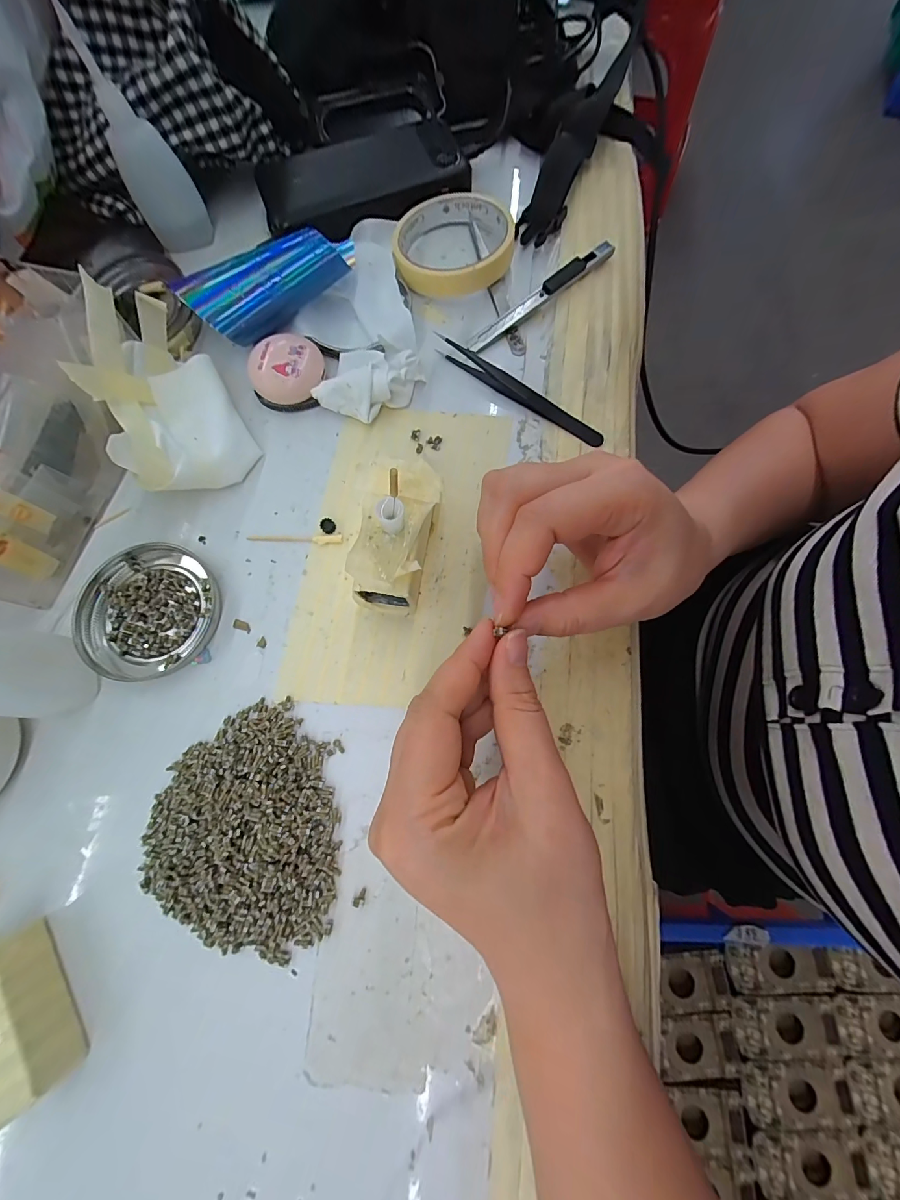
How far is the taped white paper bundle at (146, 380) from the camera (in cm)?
24.2
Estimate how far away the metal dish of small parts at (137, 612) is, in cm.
23.7
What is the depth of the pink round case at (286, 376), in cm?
27.1
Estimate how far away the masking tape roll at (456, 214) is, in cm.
29.6
